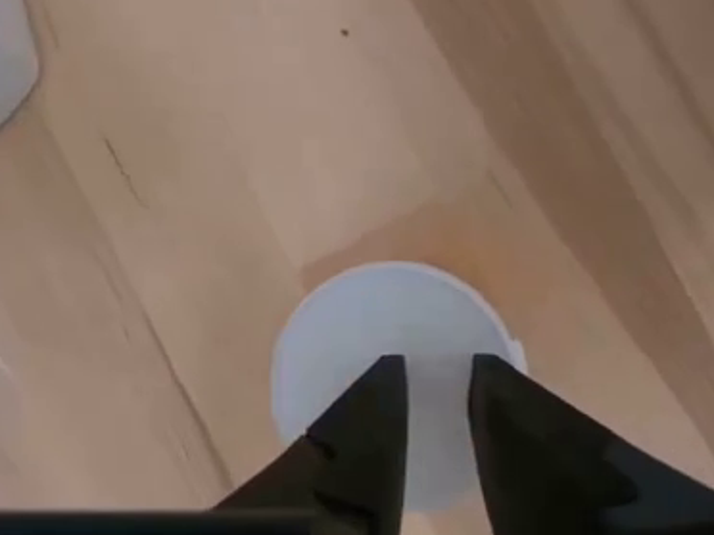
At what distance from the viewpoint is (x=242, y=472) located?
0.571ft

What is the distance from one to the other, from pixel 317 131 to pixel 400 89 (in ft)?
0.078

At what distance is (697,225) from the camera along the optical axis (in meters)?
0.150

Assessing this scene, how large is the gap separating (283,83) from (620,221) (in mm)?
93

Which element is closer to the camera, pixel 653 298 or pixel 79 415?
pixel 653 298

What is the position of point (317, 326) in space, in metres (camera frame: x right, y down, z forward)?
(-0.008, 0.012, 0.127)

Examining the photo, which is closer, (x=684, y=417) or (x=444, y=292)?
(x=444, y=292)

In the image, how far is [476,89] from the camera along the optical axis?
155 millimetres

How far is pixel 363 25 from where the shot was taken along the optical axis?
157mm

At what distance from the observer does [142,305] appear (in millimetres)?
174

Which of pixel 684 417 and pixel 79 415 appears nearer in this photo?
pixel 684 417

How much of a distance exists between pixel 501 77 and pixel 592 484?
116mm

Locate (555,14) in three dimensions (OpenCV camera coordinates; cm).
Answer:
(4.9, -6.2, 15.0)

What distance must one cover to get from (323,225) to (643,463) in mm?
111

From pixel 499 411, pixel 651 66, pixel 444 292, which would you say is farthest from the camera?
pixel 651 66

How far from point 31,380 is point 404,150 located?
0.406 ft

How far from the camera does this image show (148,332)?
174 millimetres

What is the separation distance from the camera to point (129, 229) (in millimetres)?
172

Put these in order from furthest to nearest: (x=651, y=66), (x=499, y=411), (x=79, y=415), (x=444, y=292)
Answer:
(x=79, y=415), (x=651, y=66), (x=444, y=292), (x=499, y=411)

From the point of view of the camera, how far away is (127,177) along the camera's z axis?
0.171 m

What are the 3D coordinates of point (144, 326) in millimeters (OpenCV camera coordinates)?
(-58, 16, 174)

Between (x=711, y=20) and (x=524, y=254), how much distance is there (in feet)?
0.233

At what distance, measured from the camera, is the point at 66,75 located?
0.171 meters
